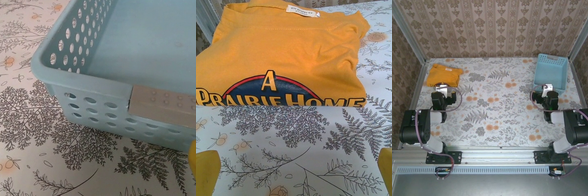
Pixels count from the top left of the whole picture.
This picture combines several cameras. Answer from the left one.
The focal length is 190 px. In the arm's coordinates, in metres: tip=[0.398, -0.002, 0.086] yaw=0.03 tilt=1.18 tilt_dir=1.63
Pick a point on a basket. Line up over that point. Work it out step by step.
Basket: at (94, 92)
Spot straight below the gripper: (99, 186)
Gap right in the picture ≈ 0.002 m
Gap up in the picture ≈ 0.028 m
Picture right, in the arm's axes = (cos(yaw), sin(yaw)) = (cos(0.03), sin(0.03)) = (1.000, 0.030)
Picture up, in the arm's axes = (-sin(yaw), cos(yaw)) = (-0.030, 1.000)
Move = gap right × picture right + gap up × picture up = 0.002 × (1.000, 0.030) + 0.028 × (-0.030, 1.000) = (0.001, 0.028) m
New position = tip + move = (0.398, -0.002) + (0.001, 0.028) = (0.399, 0.026) m
Distance to move = √(0.001² + 0.028²) = 0.028 m
Lined up before moving (within 0.02 m)? 0.028 ≥ 0.02, so no
